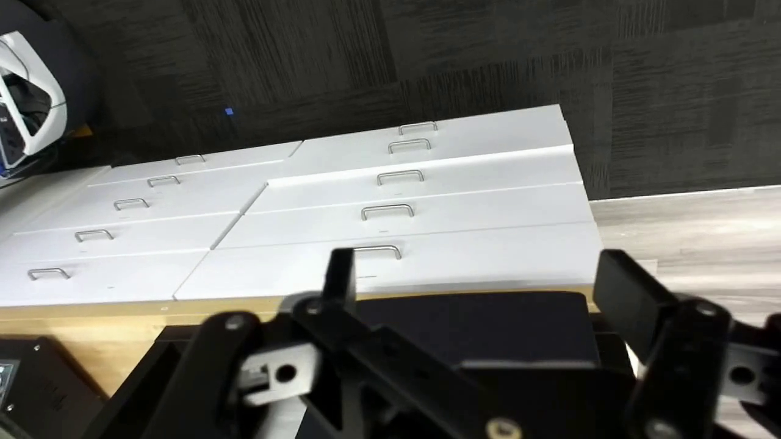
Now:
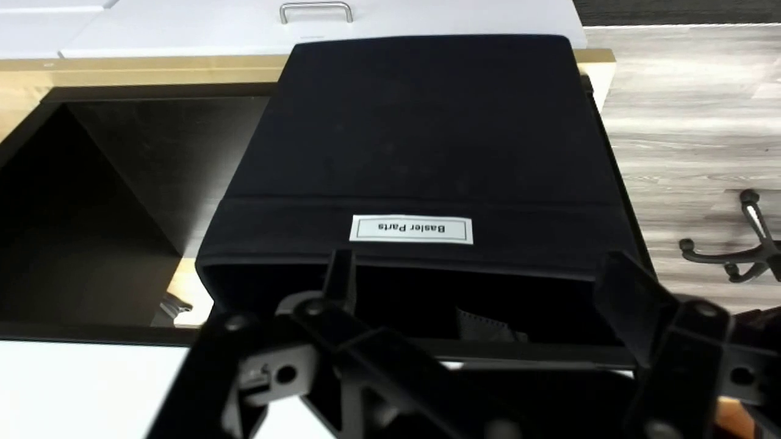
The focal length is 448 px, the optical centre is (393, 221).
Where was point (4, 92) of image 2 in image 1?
[131, 329]
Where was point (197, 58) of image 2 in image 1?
[275, 299]
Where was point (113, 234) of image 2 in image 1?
out of view
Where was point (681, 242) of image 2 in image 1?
out of view
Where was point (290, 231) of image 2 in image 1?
out of view
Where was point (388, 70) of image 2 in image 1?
[422, 335]
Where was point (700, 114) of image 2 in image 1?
out of view
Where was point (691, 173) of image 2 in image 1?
out of view
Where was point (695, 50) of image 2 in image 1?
[768, 209]
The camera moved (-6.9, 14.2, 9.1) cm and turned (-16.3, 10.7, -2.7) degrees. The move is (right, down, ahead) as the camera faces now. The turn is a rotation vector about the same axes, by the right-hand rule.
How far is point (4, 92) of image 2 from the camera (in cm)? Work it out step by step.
Match in image 1: (131, 329)
Lens distortion: small
With the camera's turn undone = (131, 329) rotated by (16.3, -10.7, 2.7) degrees = (10, 189)
Shift in y = 189 - 92 = 97 px
Pixels from centre = 189 - 221 = -32 px
Depth = (focal length · move down - pixels from centre · move ahead) / shift = (448 · 14.2 - (-32) · 9.1) / 97 = (6361.6 - (-291.2)) / 97 = 6652.8 / 97 = 68.6 cm
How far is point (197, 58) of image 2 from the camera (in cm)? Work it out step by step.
Match in image 1: (275, 299)
Lens distortion: small
With the camera's turn undone = (275, 299) rotated by (16.3, -10.7, 2.7) degrees = (180, 163)
Shift in y = 163 - 58 = 105 px
Pixels from centre = 163 - 221 = -58 px
Depth = (focal length · move down - pixels from centre · move ahead) / shift = (448 · 14.2 - (-58) · 9.1) / 105 = (6361.6 - (-527.8)) / 105 = 6889.4 / 105 = 65.6 cm
